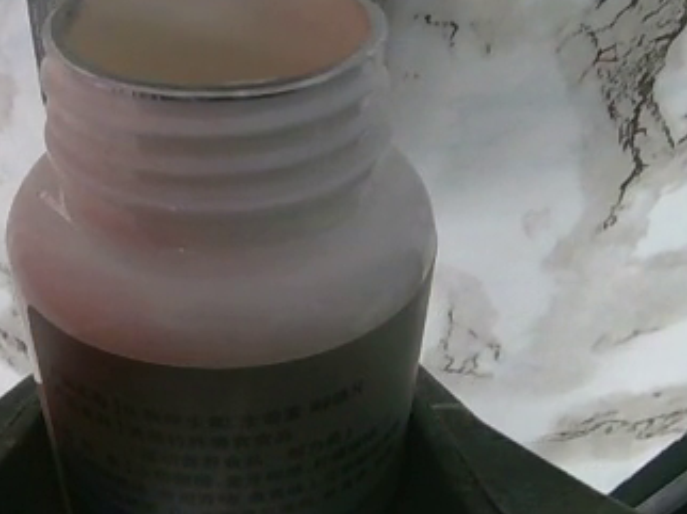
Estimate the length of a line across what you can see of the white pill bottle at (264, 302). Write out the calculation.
Real size: about 4.7 cm
Edges: (34, 355), (431, 265)
Size in the image = sqrt((431 - 34)^2 + (355 - 265)^2) = 407 px
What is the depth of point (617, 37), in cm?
13.4
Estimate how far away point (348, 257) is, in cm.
8.7
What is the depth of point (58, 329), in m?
0.089
